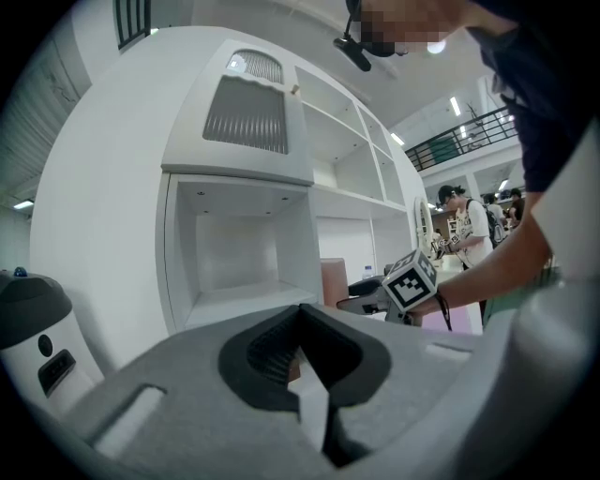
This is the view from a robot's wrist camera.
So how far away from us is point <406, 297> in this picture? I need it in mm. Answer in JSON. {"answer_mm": 183}
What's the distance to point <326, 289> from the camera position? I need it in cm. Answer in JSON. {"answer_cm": 30.5}
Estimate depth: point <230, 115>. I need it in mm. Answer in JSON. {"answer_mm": 221}
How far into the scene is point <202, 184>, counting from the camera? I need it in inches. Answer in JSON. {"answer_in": 8.2}
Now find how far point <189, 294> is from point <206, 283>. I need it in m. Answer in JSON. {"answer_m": 0.188}
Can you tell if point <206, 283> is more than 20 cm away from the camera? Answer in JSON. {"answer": true}
